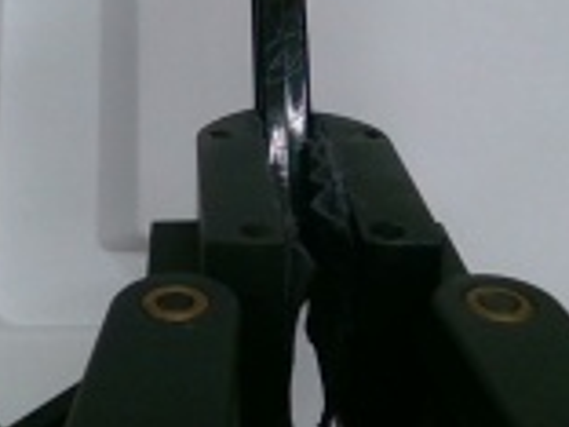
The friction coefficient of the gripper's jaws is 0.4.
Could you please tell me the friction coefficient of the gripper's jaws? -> The friction coefficient of the gripper's jaws is 0.4.
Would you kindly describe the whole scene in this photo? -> A black two-fingered gripper reaches in from the bottom of the view, with a narrow, glossy dark object between its jaws. Behind it is a plain, pale surface with soft raised edges on the left. The image is rather blurry and dimly lit.
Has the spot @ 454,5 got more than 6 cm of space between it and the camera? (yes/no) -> yes
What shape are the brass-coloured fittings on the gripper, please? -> They are round, like rings.
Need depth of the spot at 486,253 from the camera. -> I'd estimate 15.1 cm.
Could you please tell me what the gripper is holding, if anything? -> A thin, dark, shiny strip
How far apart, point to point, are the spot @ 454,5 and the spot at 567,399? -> About 10.7 cm apart.
